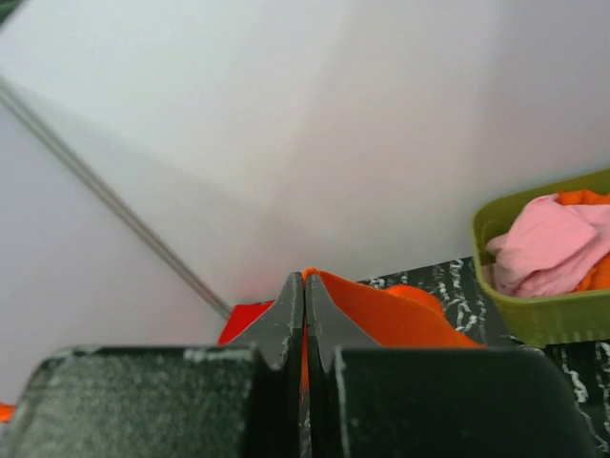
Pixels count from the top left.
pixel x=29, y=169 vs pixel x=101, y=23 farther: pixel x=29, y=169
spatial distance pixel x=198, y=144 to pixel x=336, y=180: 32.3 cm
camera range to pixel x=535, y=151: 70.2 cm
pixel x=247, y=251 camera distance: 106.2 cm
